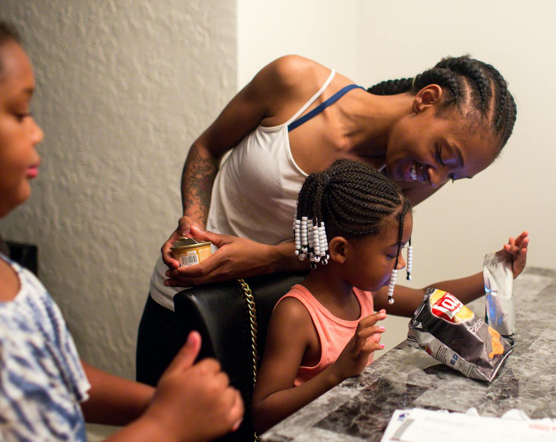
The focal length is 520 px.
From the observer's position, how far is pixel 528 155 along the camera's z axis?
6.95ft

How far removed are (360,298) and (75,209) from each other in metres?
1.73

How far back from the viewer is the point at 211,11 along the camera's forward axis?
195 centimetres

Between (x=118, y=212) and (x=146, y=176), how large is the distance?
0.24 meters

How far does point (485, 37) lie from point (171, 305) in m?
1.68

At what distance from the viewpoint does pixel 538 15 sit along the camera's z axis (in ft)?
6.63

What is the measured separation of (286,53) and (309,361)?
139cm

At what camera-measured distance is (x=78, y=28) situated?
7.55ft

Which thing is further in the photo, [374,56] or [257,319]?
[374,56]

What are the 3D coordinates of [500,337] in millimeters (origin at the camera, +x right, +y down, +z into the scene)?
(429, 226, 1013)

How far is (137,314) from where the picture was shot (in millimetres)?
2416

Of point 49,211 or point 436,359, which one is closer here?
point 436,359

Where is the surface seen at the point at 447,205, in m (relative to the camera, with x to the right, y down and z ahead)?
(0.75, -0.07, 2.32)

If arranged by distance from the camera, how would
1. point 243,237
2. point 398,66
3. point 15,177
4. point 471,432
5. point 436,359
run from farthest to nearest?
point 398,66
point 243,237
point 436,359
point 471,432
point 15,177

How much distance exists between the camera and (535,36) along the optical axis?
2031 millimetres

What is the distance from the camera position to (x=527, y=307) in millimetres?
1400

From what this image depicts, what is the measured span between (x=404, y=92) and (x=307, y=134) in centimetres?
28

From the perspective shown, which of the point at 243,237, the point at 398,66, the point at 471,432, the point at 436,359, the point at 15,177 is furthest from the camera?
the point at 398,66

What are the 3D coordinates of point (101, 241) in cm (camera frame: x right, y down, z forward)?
(-83, 10, 246)

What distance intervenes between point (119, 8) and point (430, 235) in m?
1.66

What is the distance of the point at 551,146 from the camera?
207 centimetres

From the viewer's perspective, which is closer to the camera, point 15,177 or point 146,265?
point 15,177

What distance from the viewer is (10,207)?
52 centimetres
